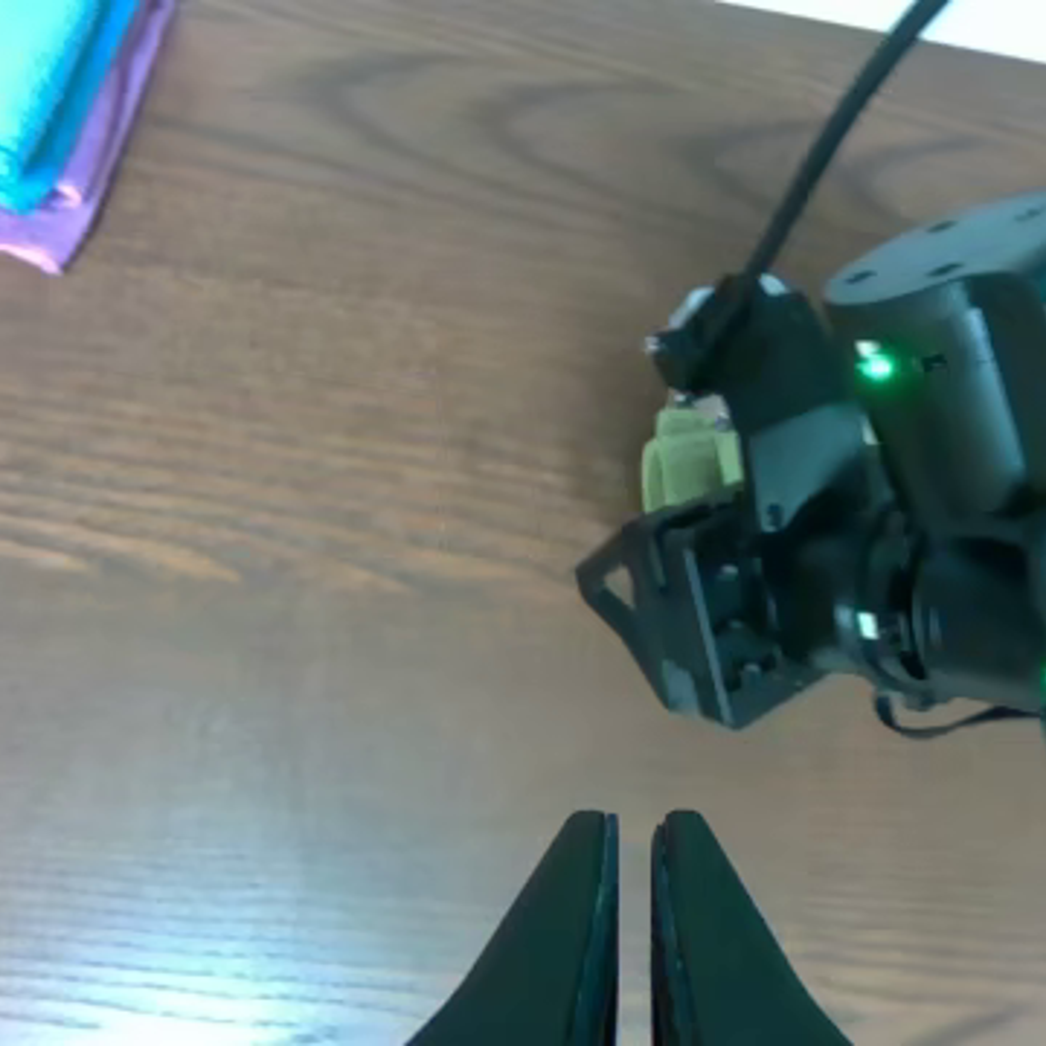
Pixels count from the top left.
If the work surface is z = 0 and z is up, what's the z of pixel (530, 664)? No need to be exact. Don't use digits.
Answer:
Zero centimetres
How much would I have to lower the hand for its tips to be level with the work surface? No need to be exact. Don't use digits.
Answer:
Thirty-four centimetres
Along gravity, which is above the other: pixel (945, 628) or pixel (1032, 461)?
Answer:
Pixel (1032, 461)
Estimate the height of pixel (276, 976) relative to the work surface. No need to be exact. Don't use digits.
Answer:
Zero centimetres
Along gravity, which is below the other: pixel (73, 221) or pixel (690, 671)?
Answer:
Pixel (73, 221)
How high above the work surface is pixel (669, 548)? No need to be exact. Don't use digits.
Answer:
Seventeen centimetres
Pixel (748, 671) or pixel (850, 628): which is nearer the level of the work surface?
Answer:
Pixel (748, 671)
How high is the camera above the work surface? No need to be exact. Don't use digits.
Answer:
Forty-four centimetres
